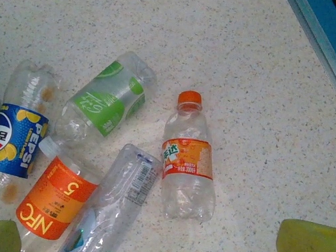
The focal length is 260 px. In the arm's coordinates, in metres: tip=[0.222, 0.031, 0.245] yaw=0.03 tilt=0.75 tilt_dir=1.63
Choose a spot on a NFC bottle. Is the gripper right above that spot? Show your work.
NFC bottle: pixel (53, 207)
Spot straight below the gripper: (153, 219)
Offset right in the image ≈ -0.103 m
Offset up in the image ≈ 0.014 m
Image right, in the arm's axes = (cos(yaw), sin(yaw)) = (cos(0.03), sin(0.03)) = (1.000, 0.030)
Image up, in the arm's axes = (-sin(yaw), cos(yaw)) = (-0.030, 1.000)
Move = offset right * image right + offset up * image up = -0.103 * (1.000, 0.030) + 0.014 * (-0.030, 1.000) = (-0.103, 0.011) m
New position = tip + move = (0.222, 0.031) + (-0.103, 0.011) = (0.119, 0.042) m
Length of the move = sqrt((-0.103)^2 + 0.011^2) = 0.104 m
Lined up (within 0.02 m)? 0.104 >= 0.02, so no
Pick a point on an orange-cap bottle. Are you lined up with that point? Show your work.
Orange-cap bottle: pixel (187, 167)
Spot straight below the gripper: (153, 219)
Offset right in the image ≈ 0.038 m
Offset up in the image ≈ 0.054 m
Image right, in the arm's axes = (cos(yaw), sin(yaw)) = (cos(0.03), sin(0.03)) = (1.000, 0.030)
Image up, in the arm's axes = (-sin(yaw), cos(yaw)) = (-0.030, 1.000)
Move = offset right * image right + offset up * image up = 0.038 * (1.000, 0.030) + 0.054 * (-0.030, 1.000) = (0.036, 0.055) m
New position = tip + move = (0.222, 0.031) + (0.036, 0.055) = (0.258, 0.086) m
Length of the move = sqrt(0.036^2 + 0.055^2) = 0.066 m
Lined up (within 0.02 m)? 0.066 >= 0.02, so no
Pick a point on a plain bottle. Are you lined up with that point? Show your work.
Plain bottle: pixel (106, 227)
Spot straight below the gripper: (153, 219)
Offset right in the image ≈ -0.050 m
Offset up in the image ≈ -0.006 m
Image right, in the arm's axes = (cos(yaw), sin(yaw)) = (cos(0.03), sin(0.03)) = (1.000, 0.030)
Image up, in the arm's axes = (-sin(yaw), cos(yaw)) = (-0.030, 1.000)
Move = offset right * image right + offset up * image up = -0.050 * (1.000, 0.030) + (-0.006) * (-0.030, 1.000) = (-0.050, -0.007) m
New position = tip + move = (0.222, 0.031) + (-0.050, -0.007) = (0.172, 0.024) m
Length of the move = sqrt((-0.050)^2 + (-0.007)^2) = 0.050 m
Lined up (within 0.02 m)? 0.050 >= 0.02, so no
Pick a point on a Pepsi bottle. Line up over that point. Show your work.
Pepsi bottle: pixel (9, 140)
Spot straight below the gripper: (153, 219)
Offset right in the image ≈ -0.157 m
Offset up in the image ≈ 0.087 m
Image right, in the arm's axes = (cos(yaw), sin(yaw)) = (cos(0.03), sin(0.03)) = (1.000, 0.030)
Image up, in the arm's axes = (-sin(yaw), cos(yaw)) = (-0.030, 1.000)
Move = offset right * image right + offset up * image up = -0.157 * (1.000, 0.030) + 0.087 * (-0.030, 1.000) = (-0.160, 0.082) m
New position = tip + move = (0.222, 0.031) + (-0.160, 0.082) = (0.062, 0.113) m
Length of the move = sqrt((-0.160)^2 + 0.082^2) = 0.180 m
Lined up before moving (within 0.02 m)? 0.180 >= 0.02, so no
